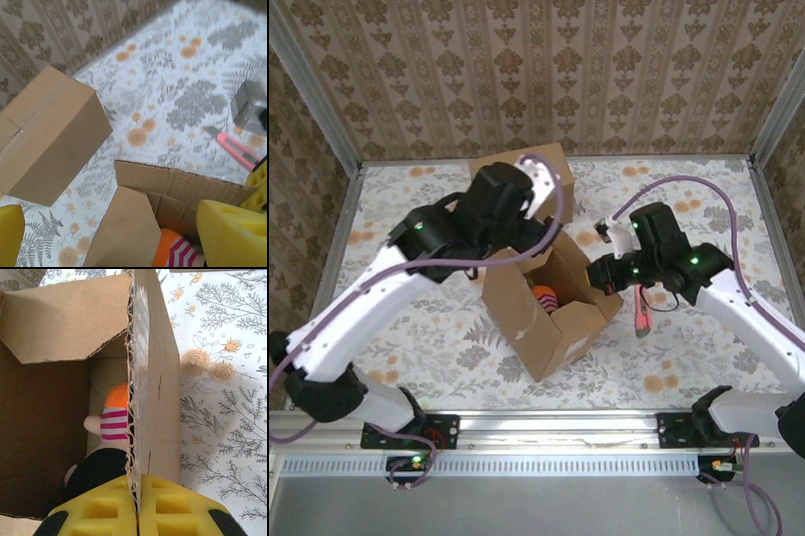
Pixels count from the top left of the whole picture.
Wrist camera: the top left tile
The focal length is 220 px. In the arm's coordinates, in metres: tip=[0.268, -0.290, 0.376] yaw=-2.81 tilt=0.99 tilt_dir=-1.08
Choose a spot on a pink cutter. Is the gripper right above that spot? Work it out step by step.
Pink cutter: at (236, 148)
Spot straight below the gripper: (142, 237)
Error right in the picture ≈ 0.183 m
Error up in the picture ≈ 0.170 m
Picture right, in the arm's axes = (cos(yaw), sin(yaw)) = (cos(-2.81), sin(-2.81)) = (-0.946, -0.326)
Picture up, in the arm's axes = (-sin(yaw), cos(yaw)) = (0.326, -0.946)
Move = error right × picture right + error up × picture up = 0.183 × (-0.946, -0.326) + 0.170 × (0.326, -0.946) = (-0.118, -0.220) m
Target = tip + move = (0.268, -0.290) + (-0.118, -0.220) = (0.150, -0.510) m
Length of the move = √((-0.118)² + (-0.220)²) = 0.250 m
Lined up (within 0.02 m)? 0.250 ≥ 0.02, so no
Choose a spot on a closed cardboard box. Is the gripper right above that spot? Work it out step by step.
Closed cardboard box: at (38, 136)
Spot straight below the gripper: (142, 237)
Error right in the picture ≈ -0.169 m
Error up in the picture ≈ 0.165 m
Picture right, in the arm's axes = (cos(yaw), sin(yaw)) = (cos(-2.81), sin(-2.81)) = (-0.946, -0.326)
Picture up, in the arm's axes = (-sin(yaw), cos(yaw)) = (0.326, -0.946)
Move = error right × picture right + error up × picture up = -0.169 × (-0.946, -0.326) + 0.165 × (0.326, -0.946) = (0.214, -0.101) m
Target = tip + move = (0.268, -0.290) + (0.214, -0.101) = (0.482, -0.391) m
Length of the move = √(0.214² + (-0.101)²) = 0.237 m
Lined up (within 0.02 m)? 0.237 ≥ 0.02, so no
